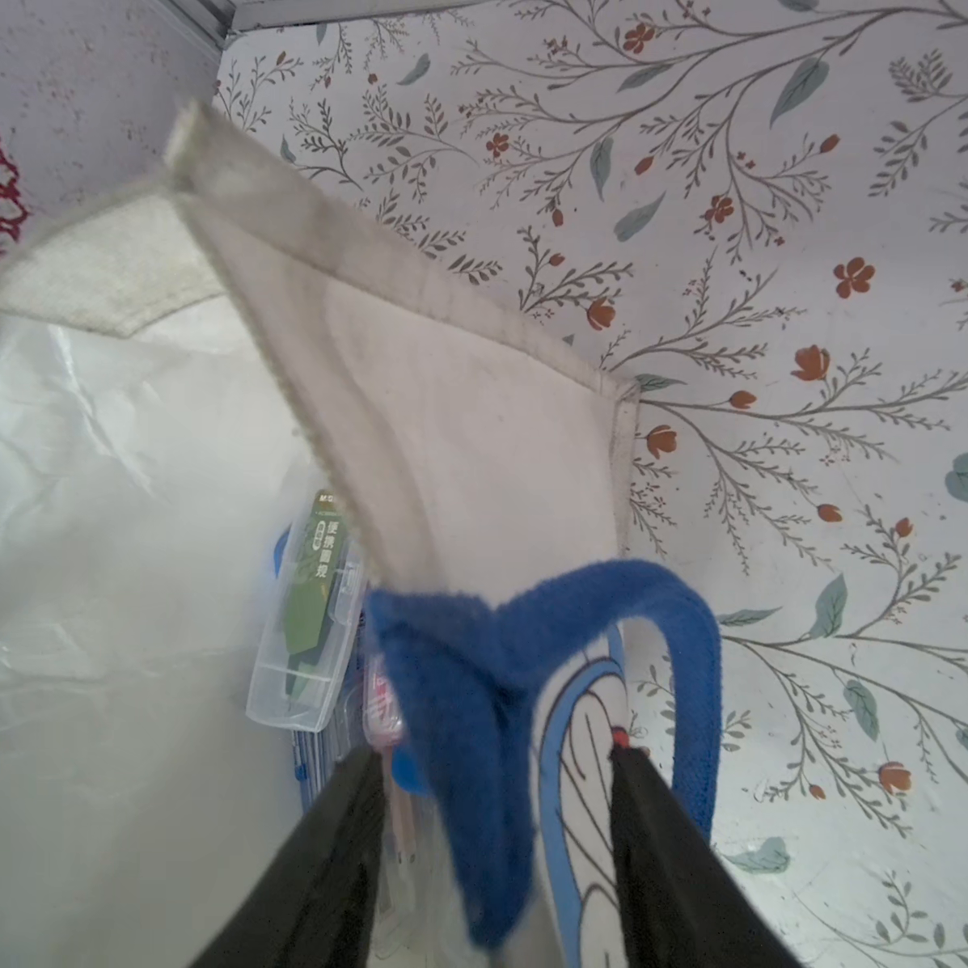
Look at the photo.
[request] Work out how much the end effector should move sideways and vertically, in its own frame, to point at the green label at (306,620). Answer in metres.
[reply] It's 0.088 m to the left and 0.079 m down in the gripper's frame.
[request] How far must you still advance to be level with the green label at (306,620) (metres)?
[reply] Approx. 0.130 m.
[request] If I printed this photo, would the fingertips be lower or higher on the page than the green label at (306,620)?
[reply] The fingertips are lower in the photo.
